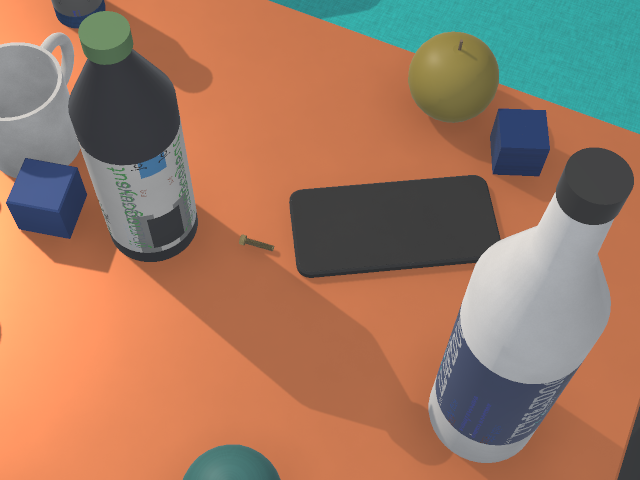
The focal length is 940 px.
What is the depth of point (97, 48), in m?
0.544
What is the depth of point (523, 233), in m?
0.486
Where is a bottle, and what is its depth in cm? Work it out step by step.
Pixel: (132, 143)
Edge pixels: (82, 152), (180, 119)
Size in the image = √((180 − 82)² + (152 − 119)²) = 103 px
Real size ≈ 6.7 cm
Depth = focal length × real size ÷ size in the image = 940 × 6.7 ÷ 103 = 61.1 cm
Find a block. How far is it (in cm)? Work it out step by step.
Pixel: (47, 198)
Edge pixels: (11, 191), (82, 204)
Size in the image = √((82 − 11)² + (204 − 191)²) = 72 px
Real size ≈ 5.6 cm
Depth = focal length × real size ÷ size in the image = 940 × 5.6 ÷ 72 = 73.1 cm
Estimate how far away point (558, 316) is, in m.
0.474
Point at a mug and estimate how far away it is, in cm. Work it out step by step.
Pixel: (29, 91)
Edge pixels: (33, 44), (40, 160)
Size in the image = √((40 − 33)² + (160 − 44)²) = 116 px
Real size ≈ 8.9 cm
Depth = focal length × real size ÷ size in the image = 940 × 8.9 ÷ 116 = 72.1 cm
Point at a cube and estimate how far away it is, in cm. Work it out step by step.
Pixel: (519, 142)
Edge pixels: (520, 109), (520, 175)
Size in the image = 175 − 109 = 66 px
Real size ≈ 5.3 cm
Depth = focal length × real size ÷ size in the image = 940 × 5.3 ÷ 66 = 75.5 cm
